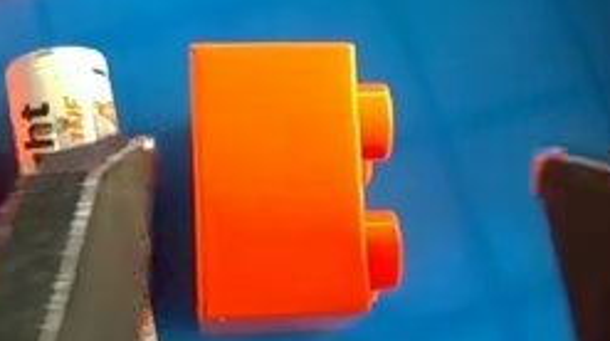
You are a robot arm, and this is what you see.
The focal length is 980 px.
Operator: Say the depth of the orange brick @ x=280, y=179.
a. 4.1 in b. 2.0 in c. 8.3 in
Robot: a
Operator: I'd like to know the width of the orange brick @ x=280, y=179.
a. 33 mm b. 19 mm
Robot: b
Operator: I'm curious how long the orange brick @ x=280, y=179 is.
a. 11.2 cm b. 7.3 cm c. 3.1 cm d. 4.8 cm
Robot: c
